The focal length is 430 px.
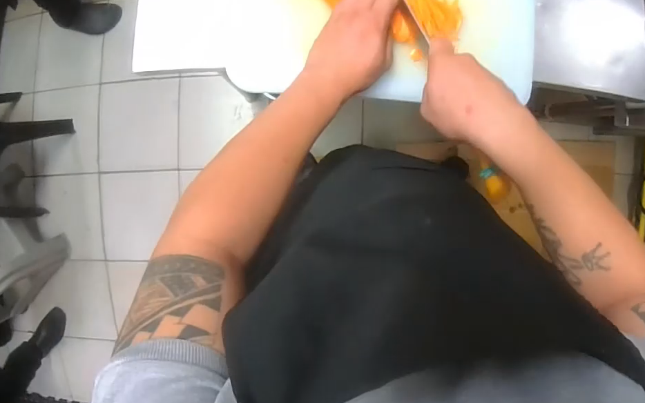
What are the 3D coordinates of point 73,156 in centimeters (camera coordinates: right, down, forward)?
(-86.1, -15.7, 127.4)

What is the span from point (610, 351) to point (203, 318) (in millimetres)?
251

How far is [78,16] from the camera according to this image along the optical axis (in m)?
1.227

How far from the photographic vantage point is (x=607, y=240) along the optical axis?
30.8 centimetres

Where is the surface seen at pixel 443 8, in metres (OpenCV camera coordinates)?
(0.144, -0.243, 0.477)

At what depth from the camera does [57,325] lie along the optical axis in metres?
1.272

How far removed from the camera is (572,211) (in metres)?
0.317

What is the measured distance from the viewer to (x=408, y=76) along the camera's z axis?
1.621ft

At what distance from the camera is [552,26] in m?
0.528

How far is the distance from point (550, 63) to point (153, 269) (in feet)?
1.893

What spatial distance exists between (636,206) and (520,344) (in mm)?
1629

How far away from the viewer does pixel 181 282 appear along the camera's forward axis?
0.274 m

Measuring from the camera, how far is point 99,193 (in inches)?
51.06

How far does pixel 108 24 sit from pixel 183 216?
1.269 m

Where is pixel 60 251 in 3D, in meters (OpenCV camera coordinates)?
(-0.885, 0.153, 1.219)

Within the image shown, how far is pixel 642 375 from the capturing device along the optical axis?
175 mm
